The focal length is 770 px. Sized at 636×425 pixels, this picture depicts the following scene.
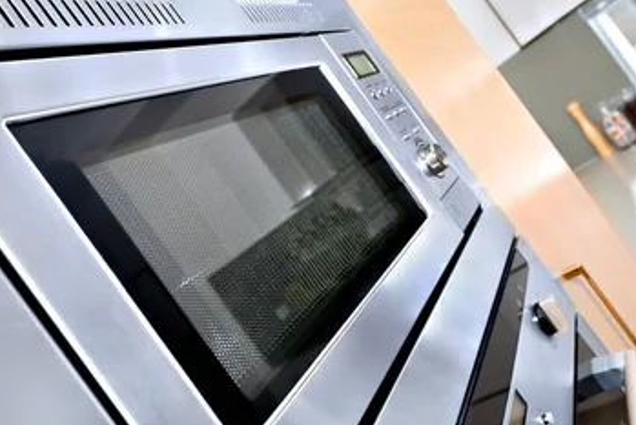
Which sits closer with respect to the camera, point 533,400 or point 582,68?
point 533,400

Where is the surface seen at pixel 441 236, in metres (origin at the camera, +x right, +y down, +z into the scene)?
(0.13, 0.02, 0.80)

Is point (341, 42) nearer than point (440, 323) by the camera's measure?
No

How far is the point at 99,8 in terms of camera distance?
1.75 ft

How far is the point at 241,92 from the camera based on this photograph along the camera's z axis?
642 millimetres

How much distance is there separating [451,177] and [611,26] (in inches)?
95.5

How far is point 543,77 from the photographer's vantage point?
323 centimetres

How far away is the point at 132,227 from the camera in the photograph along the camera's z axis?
0.45m

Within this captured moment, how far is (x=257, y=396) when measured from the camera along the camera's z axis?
44 cm

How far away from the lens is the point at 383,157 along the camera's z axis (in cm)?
82

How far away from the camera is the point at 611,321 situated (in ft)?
4.11

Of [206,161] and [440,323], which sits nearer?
[206,161]

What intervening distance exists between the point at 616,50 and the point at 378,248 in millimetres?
2709

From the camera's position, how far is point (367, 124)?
0.83 meters

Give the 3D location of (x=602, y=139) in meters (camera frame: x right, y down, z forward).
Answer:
(1.19, -0.31, 3.17)

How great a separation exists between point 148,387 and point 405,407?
0.25 metres

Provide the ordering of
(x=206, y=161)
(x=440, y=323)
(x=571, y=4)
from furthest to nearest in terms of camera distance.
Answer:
1. (x=571, y=4)
2. (x=440, y=323)
3. (x=206, y=161)

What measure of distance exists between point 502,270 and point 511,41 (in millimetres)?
2461

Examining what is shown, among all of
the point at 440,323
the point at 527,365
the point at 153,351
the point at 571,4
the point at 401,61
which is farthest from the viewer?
the point at 571,4

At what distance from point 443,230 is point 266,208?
268 millimetres

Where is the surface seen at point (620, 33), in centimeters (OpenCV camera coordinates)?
(122, -72, 303)

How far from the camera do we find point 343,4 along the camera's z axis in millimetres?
986

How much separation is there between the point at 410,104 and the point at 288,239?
44cm
